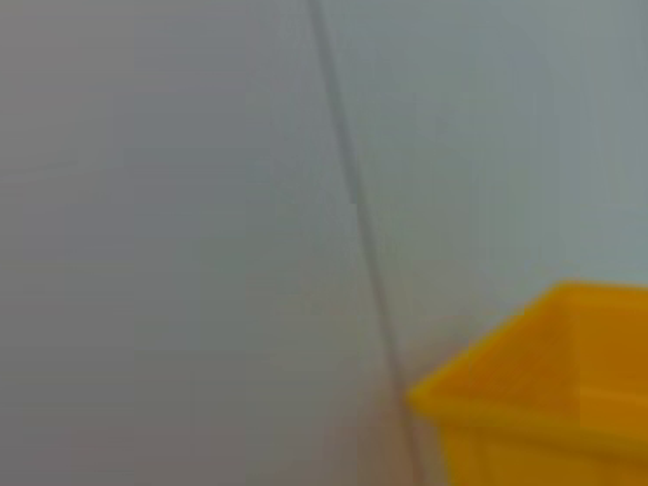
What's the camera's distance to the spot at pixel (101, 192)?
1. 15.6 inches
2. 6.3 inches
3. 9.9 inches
1.
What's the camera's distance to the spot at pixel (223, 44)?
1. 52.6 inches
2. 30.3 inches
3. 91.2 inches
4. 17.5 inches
4.
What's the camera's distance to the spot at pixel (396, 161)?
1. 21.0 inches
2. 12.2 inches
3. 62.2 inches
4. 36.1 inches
1.
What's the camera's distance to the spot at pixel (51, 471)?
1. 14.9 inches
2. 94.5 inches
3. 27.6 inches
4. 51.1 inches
1.
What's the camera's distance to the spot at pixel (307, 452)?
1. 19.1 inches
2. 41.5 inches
1.
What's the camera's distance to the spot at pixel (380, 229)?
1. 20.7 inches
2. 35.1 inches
1.
